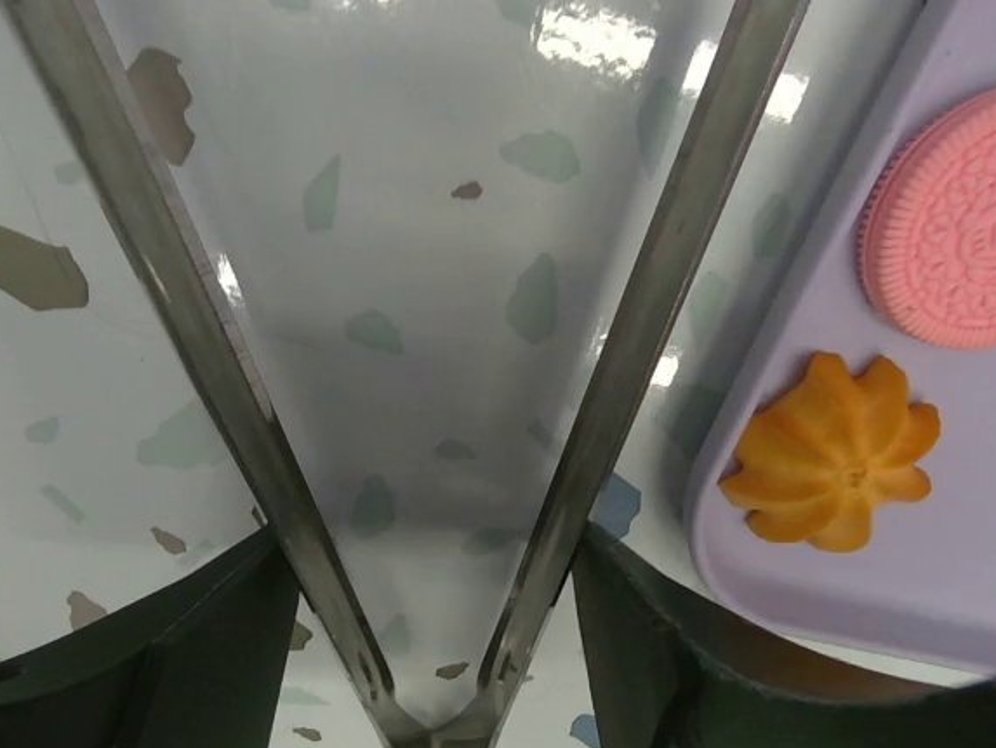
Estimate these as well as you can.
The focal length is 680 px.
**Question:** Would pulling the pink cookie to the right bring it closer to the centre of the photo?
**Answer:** no

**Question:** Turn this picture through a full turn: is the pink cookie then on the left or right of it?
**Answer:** right

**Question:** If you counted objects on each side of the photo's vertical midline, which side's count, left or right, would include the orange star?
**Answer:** right

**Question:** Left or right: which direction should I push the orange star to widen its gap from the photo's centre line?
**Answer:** right

